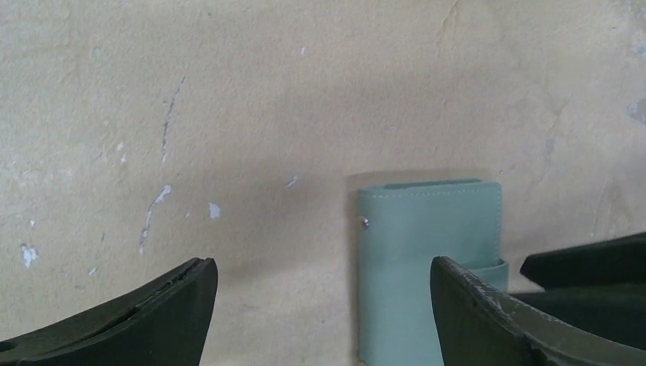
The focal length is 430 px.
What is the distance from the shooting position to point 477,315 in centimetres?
9.6

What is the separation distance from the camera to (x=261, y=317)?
0.646 ft

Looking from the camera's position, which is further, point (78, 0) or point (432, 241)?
point (432, 241)

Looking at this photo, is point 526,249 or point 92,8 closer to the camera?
point 92,8

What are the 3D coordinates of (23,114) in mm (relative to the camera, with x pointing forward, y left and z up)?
(166, 113, 26)

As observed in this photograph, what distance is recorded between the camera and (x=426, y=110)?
21.5 centimetres

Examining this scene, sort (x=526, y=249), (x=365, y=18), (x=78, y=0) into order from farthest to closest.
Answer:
(x=526, y=249), (x=365, y=18), (x=78, y=0)

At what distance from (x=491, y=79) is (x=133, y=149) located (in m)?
0.18

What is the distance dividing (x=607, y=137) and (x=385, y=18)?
0.524 ft

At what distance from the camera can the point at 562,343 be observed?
73 millimetres

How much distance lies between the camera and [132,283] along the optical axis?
0.592ft

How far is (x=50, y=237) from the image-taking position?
171 millimetres

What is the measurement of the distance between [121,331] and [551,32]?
253 millimetres

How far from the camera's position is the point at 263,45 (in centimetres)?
19.0

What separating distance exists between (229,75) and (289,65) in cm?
2.7

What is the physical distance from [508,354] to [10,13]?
19.6 cm

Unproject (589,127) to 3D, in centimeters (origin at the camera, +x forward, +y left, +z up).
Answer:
(24.8, -16.0, 3.3)

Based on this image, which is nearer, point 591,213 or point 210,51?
point 210,51

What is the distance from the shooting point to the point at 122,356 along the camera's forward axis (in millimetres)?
85

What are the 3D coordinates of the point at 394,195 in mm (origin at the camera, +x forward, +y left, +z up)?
(201, -34, -6)

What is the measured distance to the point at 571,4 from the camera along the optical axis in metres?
0.24

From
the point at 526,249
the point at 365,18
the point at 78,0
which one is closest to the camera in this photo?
the point at 78,0

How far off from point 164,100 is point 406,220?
119 millimetres
